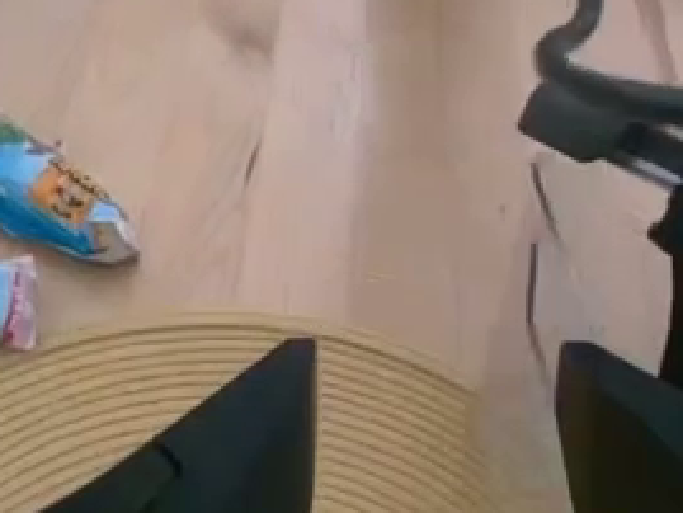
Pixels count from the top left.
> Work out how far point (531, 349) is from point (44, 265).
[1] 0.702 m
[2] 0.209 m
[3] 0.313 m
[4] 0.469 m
2
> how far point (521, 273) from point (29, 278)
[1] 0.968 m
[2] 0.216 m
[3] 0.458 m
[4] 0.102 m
2
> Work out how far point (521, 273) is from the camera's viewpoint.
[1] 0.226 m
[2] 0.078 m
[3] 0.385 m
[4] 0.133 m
3
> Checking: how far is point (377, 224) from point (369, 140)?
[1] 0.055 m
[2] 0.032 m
1
